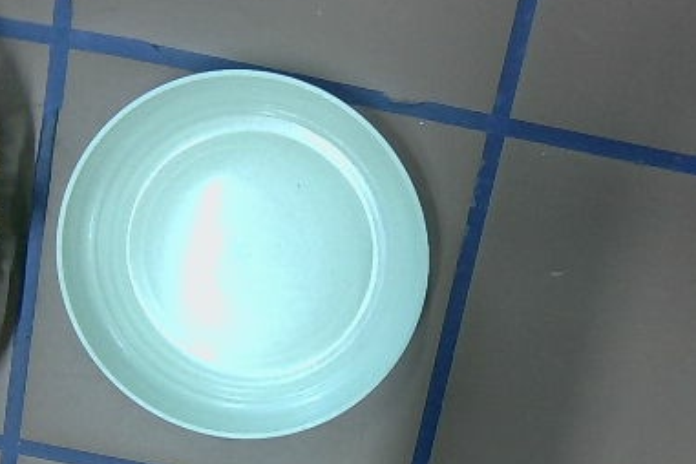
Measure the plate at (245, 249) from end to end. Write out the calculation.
True size ≈ 19.6 cm
Edges: (110, 121), (374, 386)
Size in the image = √((374 − 110)² + (386 − 121)²) = 374 px
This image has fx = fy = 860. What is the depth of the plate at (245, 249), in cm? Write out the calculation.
Distance from the camera = focal length × true size / size in the image = 860 × 19.6 / 374 = 45.1 cm
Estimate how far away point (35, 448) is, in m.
0.501
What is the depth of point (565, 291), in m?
0.479
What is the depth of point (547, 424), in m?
0.495
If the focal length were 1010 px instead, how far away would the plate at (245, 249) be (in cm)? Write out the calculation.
Distance from the camera = focal length × true size / size in the image = 1010 × 19.6 / 374 = 52.9 cm
